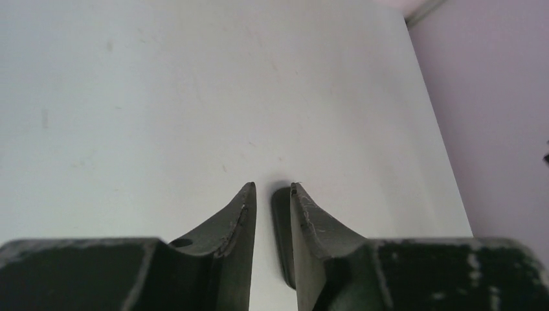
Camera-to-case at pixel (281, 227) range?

17.3 inches

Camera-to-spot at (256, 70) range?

21.0 inches

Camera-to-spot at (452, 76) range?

30.7 inches

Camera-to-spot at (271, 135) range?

19.9 inches

